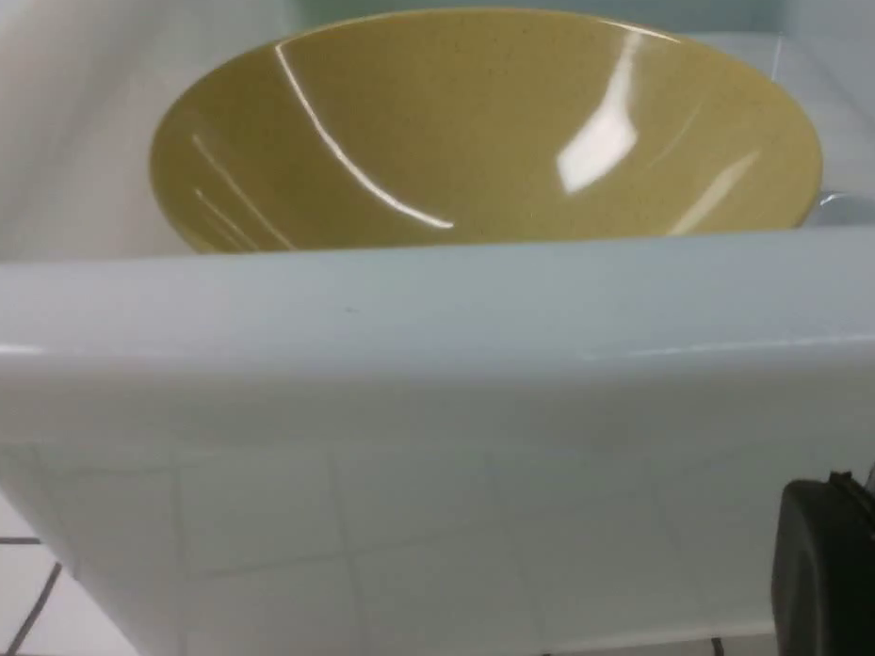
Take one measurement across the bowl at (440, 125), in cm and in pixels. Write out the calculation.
Real size ≈ 22.0 cm
Edge pixels: (154, 137), (803, 113)
Size in the image = √((803 - 154)² + (137 - 113)²) = 649 px
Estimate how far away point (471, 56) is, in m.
0.383
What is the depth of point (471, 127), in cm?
38.0
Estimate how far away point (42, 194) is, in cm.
21.2
